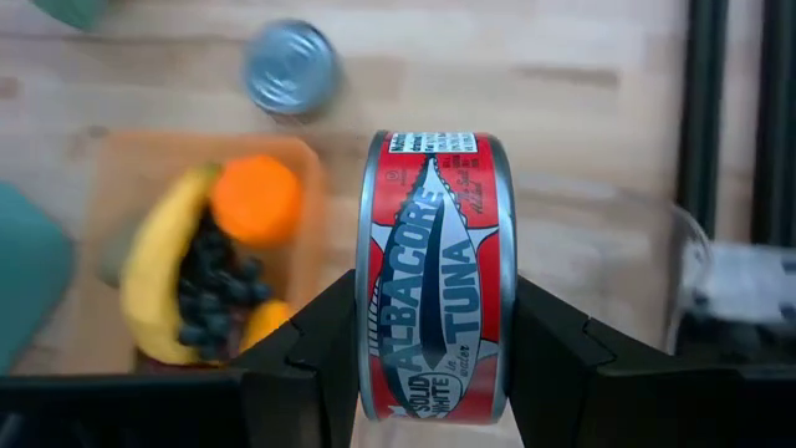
Prompt: longest dimension the tuna can seen at (438, 235)
A rough figure will do.
Response: 3 in

Prompt: Could you figure out which of the tuna can seen at (438, 235) and the silver can seen at (291, 67) is farther away?
Response: The silver can

